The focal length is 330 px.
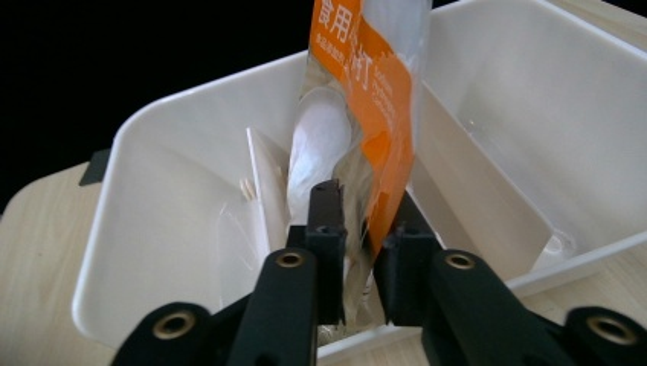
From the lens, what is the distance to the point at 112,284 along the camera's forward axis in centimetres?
12.7

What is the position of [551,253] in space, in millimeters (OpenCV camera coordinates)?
(126, 39, 181)

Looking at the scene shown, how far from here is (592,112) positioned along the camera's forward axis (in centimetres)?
15.9

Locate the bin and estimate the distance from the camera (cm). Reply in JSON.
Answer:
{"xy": [153, 229], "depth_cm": 16.7}

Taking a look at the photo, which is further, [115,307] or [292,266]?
[115,307]

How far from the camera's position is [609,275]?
0.17m

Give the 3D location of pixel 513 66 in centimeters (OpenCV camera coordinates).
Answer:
(11.6, -7.1, 20.1)

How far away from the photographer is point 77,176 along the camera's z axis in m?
0.32

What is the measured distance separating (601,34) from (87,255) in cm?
23.1

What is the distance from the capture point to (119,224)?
144 mm

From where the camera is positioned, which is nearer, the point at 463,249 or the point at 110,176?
the point at 110,176

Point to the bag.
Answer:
[359,98]

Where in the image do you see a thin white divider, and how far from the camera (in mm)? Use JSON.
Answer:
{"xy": [263, 189], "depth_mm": 175}

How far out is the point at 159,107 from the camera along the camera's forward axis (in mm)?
185

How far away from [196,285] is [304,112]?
114 millimetres

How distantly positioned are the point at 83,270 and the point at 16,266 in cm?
21.1

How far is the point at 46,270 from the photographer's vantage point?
0.25 meters

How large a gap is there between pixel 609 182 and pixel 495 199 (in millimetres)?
59

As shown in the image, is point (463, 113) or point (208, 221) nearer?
point (208, 221)

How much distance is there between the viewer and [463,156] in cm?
17.6
